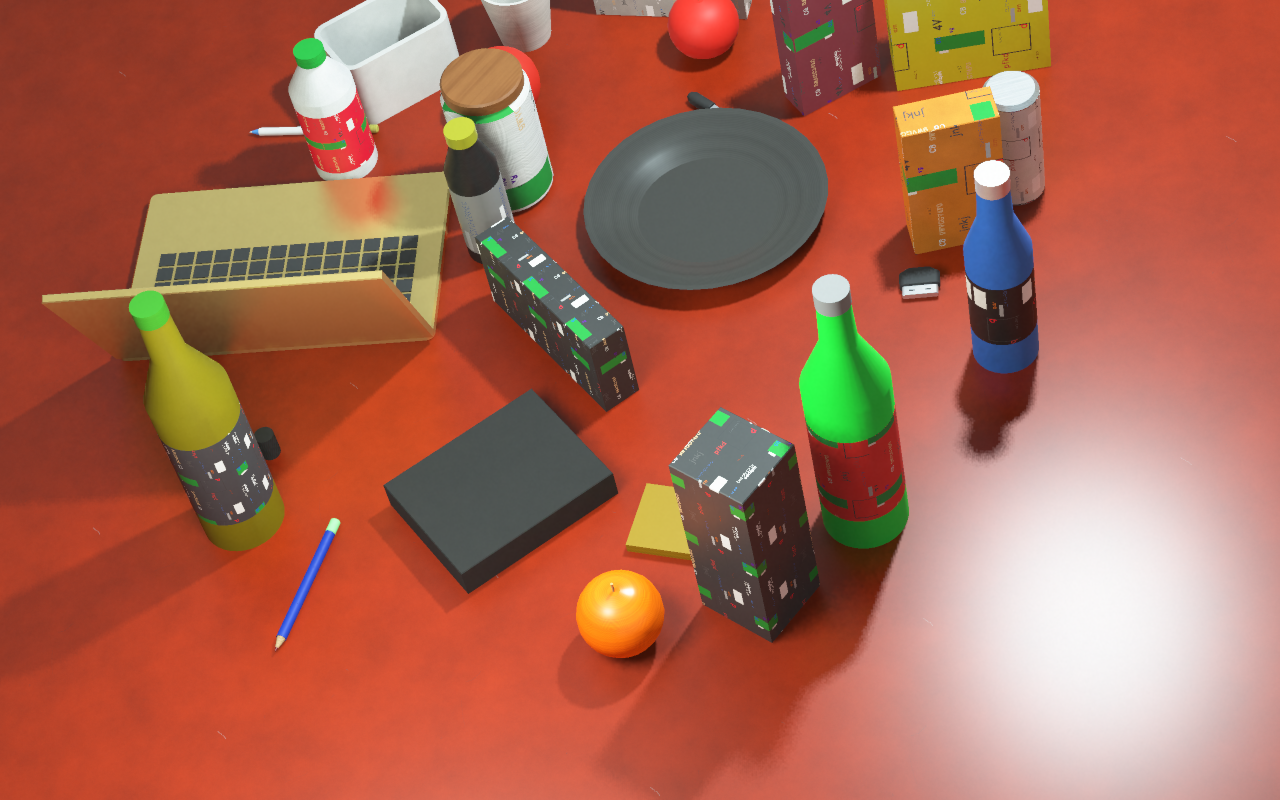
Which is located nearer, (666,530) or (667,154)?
(666,530)

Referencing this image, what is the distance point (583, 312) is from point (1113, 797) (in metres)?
0.65

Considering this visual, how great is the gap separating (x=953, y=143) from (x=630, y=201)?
0.36 m

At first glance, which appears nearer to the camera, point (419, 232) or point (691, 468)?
point (691, 468)

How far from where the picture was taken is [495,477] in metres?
2.39

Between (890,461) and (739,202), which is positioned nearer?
(890,461)

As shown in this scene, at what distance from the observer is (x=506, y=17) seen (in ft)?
8.95

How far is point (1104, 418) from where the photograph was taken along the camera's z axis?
2360 mm

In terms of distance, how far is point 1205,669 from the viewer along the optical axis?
2184 mm

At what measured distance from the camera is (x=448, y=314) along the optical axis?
256.2 centimetres

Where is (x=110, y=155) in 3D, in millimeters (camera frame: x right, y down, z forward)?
(-551, -255, 2776)

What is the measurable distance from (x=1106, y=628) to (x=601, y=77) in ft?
2.77

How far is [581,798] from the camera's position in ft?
7.22

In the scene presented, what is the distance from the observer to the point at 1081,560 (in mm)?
2270

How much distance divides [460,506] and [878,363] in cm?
42.5

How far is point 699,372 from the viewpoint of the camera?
2.47 metres

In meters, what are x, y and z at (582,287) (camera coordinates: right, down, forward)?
(-0.055, -0.108, 2.556)
